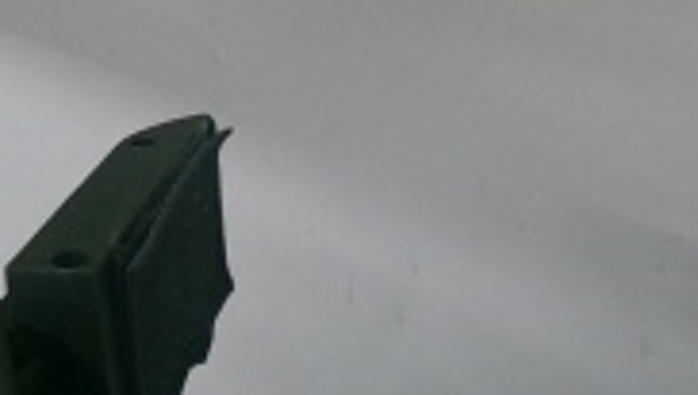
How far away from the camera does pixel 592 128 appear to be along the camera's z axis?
17.0 cm

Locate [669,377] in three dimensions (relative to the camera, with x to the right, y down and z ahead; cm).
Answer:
(5.2, 2.9, 13.4)

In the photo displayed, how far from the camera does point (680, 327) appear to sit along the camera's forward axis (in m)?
0.139

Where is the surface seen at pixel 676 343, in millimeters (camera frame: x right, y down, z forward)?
(55, 24, 138)

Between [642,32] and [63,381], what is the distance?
0.154m

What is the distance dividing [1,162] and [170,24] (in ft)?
0.177

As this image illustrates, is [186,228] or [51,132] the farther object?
[51,132]

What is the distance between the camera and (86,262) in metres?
0.073

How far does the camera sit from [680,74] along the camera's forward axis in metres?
0.175

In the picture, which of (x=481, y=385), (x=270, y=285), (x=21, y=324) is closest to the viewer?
(x=21, y=324)

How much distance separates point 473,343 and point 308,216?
0.044 metres

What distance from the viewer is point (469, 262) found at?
6.12 inches

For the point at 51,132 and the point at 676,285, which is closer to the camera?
the point at 676,285

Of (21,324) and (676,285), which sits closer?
(21,324)

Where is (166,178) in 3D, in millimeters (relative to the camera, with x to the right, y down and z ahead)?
(-19, -2, 87)

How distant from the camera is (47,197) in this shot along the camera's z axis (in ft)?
0.610

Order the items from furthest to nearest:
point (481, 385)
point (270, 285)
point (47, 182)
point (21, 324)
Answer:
point (47, 182)
point (270, 285)
point (481, 385)
point (21, 324)

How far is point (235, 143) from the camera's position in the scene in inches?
7.34

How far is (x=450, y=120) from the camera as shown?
0.586 ft

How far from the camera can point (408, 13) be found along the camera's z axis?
0.204 metres

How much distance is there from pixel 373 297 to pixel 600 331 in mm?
41

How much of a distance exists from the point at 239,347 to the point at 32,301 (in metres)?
0.084

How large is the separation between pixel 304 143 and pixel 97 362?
0.373ft
